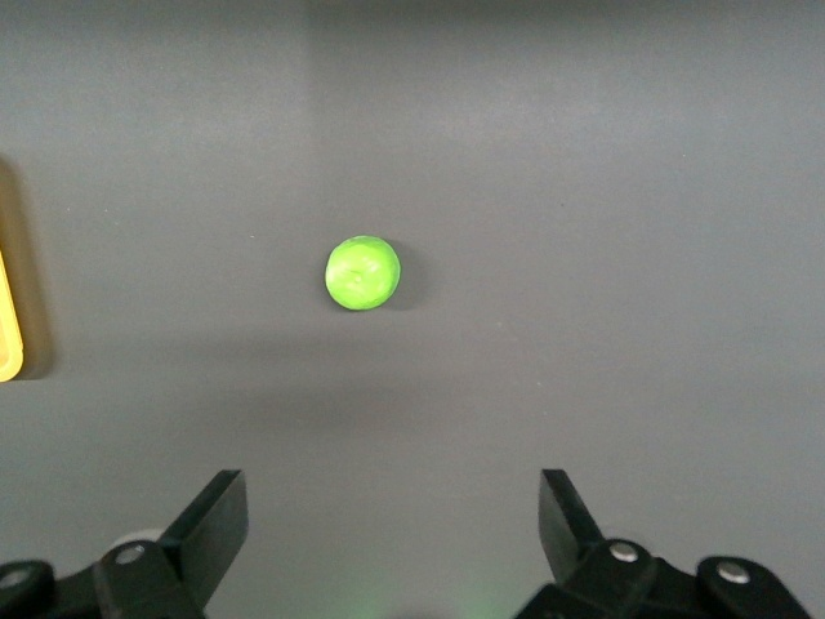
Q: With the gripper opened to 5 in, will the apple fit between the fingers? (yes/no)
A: Yes.
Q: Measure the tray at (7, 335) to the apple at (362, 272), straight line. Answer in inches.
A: 16.7 in.
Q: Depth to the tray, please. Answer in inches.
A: 22.1 in.
